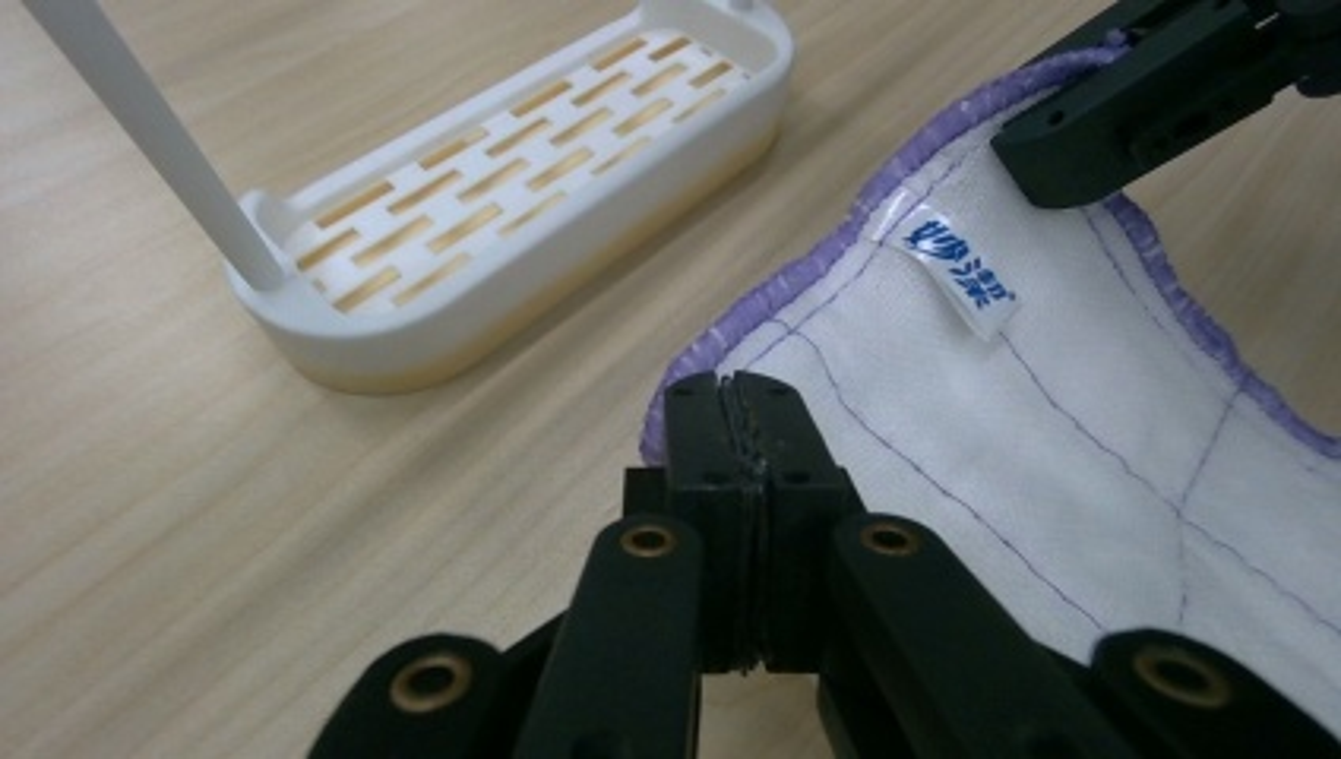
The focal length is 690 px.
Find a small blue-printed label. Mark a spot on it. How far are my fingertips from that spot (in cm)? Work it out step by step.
Where the fingertips would meet: pixel (728, 425), depth ≈ 11.4 cm
Small blue-printed label: pixel (956, 260), depth ≈ 12.0 cm
Forward = object depth - fingertip depth = 12.0 - 11.4 = 0.6 cm
Right of the fingertips ≈ 4.1 cm
Down from the fingertips ≈ -2.8 cm
Total distance = √(forward² + right² + down²) = √(0.6² + 4.1² + (-2.8)²) = 5.0 cm
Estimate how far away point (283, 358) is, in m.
0.17
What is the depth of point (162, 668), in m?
0.13
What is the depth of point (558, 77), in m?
0.21
